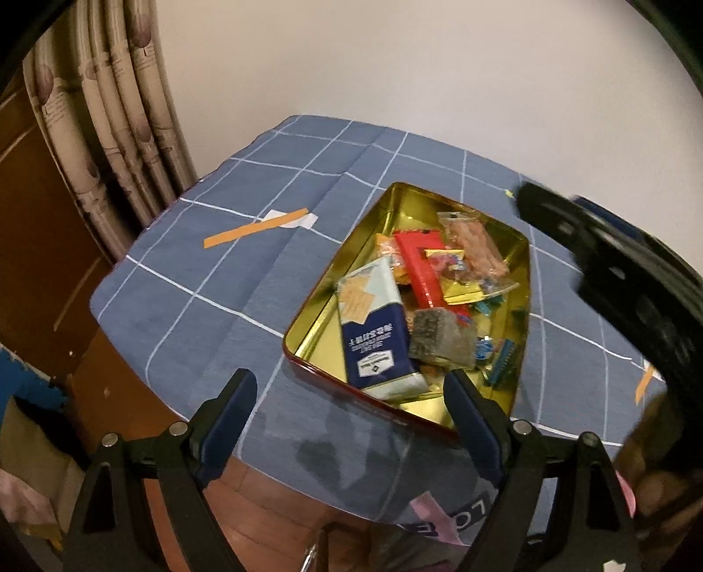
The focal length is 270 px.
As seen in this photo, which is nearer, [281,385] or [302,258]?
[281,385]

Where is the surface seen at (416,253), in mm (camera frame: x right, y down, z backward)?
(61, -42, -242)

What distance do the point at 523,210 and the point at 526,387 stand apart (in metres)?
0.204

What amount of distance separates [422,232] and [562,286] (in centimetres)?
22.6

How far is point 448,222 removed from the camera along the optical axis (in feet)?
0.898

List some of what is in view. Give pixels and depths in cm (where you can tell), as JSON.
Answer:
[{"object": "orange tape strip", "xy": [255, 229], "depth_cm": 31.4}, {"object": "cloth", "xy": [197, 273], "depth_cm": 27.5}, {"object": "red pack", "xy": [421, 268], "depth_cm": 23.6}, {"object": "gold tin", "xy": [307, 334], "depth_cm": 23.4}, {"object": "curtain", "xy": [123, 131]}, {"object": "dark grey square pack", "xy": [439, 339], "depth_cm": 17.3}]

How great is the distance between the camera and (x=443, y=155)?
44.5 centimetres

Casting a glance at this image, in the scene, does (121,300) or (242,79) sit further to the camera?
(242,79)

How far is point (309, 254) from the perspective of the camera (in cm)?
28.7

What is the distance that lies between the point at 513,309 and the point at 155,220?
19.51 inches

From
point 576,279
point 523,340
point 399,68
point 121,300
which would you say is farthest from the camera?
point 399,68

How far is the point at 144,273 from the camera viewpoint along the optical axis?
0.273m

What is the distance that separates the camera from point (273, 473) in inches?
7.12

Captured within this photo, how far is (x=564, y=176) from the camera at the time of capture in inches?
15.43

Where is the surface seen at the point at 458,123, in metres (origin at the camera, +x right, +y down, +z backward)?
(0.218, -0.351, -0.428)

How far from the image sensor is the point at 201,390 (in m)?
0.205

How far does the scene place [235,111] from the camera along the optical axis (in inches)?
22.51

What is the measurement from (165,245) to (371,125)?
47.0 centimetres
